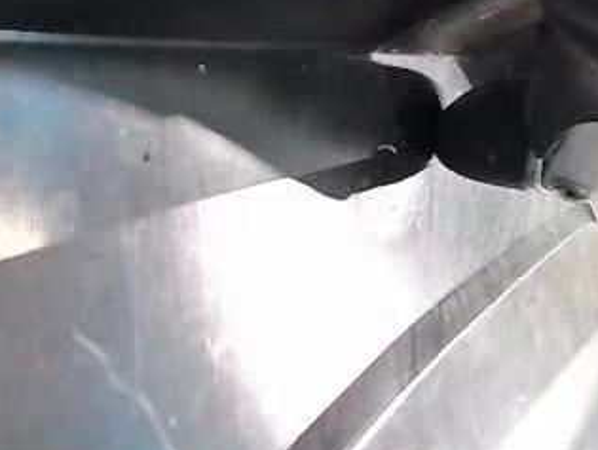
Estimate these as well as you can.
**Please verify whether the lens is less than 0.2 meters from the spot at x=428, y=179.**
yes

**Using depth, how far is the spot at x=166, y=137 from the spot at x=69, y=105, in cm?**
I get 1.6 centimeters.

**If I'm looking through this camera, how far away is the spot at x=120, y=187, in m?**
0.089 meters.

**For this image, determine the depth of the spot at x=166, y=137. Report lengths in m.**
Approximately 0.095 meters.

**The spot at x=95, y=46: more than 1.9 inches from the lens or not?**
yes

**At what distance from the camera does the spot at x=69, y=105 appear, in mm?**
I'd estimate 86 millimeters.

